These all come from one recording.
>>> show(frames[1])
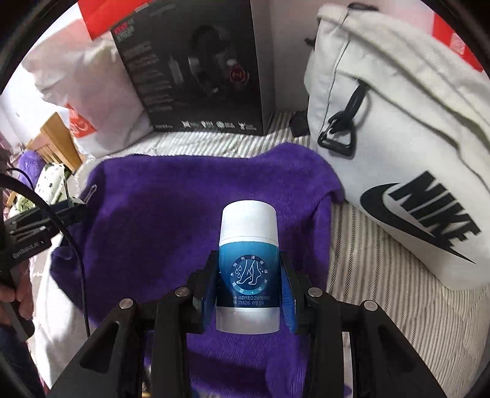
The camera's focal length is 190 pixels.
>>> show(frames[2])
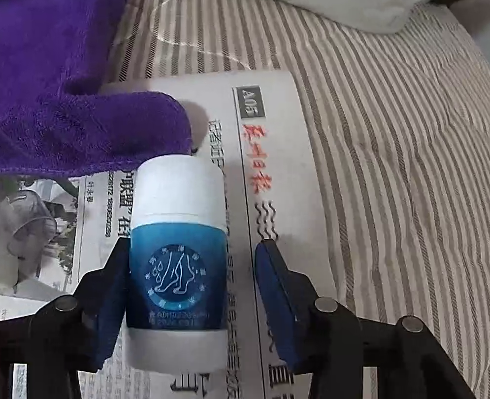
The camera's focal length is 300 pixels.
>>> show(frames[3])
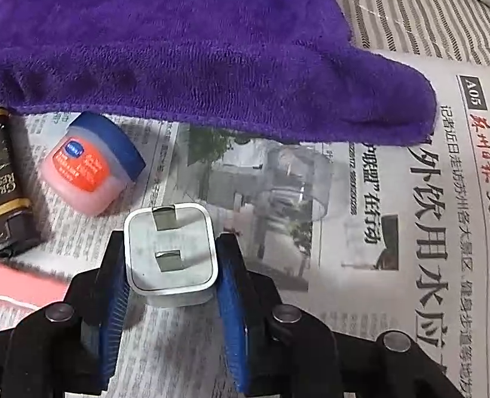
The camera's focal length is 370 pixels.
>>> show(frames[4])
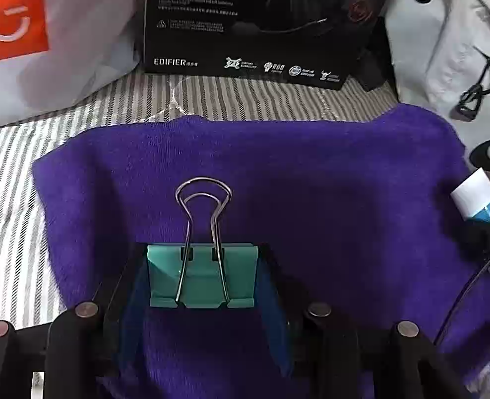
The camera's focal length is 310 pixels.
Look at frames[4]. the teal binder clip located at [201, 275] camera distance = 0.110 meters
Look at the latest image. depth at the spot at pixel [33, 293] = 0.141 meters
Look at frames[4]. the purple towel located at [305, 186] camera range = 0.219 meters
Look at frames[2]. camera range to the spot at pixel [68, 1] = 0.183 meters
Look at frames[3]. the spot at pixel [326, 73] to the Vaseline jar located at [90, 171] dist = 0.095 meters
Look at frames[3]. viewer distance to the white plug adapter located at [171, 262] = 0.107 meters
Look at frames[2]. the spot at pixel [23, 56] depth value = 0.158 meters
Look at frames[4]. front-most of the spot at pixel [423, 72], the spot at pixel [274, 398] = the spot at pixel [274, 398]
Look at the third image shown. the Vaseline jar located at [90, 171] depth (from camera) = 0.128 meters
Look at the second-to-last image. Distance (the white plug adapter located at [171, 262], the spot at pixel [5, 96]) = 0.123 meters
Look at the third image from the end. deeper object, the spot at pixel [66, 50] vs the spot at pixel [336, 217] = the spot at pixel [66, 50]
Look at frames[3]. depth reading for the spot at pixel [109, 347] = 0.076 meters
